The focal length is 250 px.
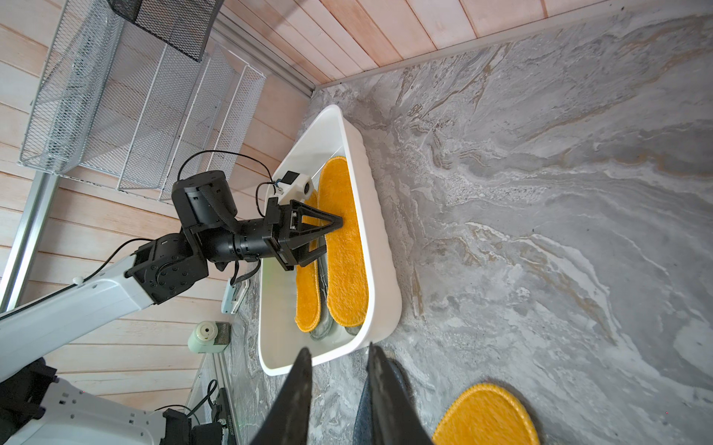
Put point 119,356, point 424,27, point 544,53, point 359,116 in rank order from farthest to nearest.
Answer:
point 119,356 > point 359,116 > point 424,27 > point 544,53

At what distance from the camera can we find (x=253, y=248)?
0.314 m

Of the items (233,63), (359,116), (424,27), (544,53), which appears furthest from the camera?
(233,63)

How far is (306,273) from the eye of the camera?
418 mm

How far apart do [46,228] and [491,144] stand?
831mm

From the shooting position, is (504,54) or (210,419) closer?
(504,54)

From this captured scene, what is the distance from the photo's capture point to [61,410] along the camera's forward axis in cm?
32.0

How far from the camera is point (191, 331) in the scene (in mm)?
732

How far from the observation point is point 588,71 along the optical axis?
0.213m

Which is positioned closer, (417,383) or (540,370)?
(540,370)

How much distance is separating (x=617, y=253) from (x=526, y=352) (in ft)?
0.302

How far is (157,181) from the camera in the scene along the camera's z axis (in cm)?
55.3

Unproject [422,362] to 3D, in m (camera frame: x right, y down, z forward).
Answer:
(0.083, 0.138, 0.257)

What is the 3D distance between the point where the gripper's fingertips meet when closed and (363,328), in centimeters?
14.6

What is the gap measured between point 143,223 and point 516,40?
0.788 meters

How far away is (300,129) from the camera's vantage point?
70.2 centimetres

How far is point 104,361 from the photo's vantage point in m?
0.633

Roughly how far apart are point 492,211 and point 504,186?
0.081 ft

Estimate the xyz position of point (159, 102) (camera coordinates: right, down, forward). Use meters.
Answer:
(-0.373, -0.224, 0.510)

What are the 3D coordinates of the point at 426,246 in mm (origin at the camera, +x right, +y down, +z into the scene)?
(97, 29, 289)

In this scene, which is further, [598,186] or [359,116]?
[359,116]

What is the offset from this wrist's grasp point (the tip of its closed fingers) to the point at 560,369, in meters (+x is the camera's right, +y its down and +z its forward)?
(0.157, 0.051, 0.085)

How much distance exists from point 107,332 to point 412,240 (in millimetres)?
779

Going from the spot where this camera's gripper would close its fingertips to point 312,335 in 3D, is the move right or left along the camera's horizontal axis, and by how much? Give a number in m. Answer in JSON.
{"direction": "left", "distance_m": 0.046}

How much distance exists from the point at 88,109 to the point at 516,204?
0.717 m

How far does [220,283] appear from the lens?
2.432 ft

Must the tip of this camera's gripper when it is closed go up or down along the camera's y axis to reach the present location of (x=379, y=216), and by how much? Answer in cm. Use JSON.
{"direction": "up", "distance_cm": 5.4}
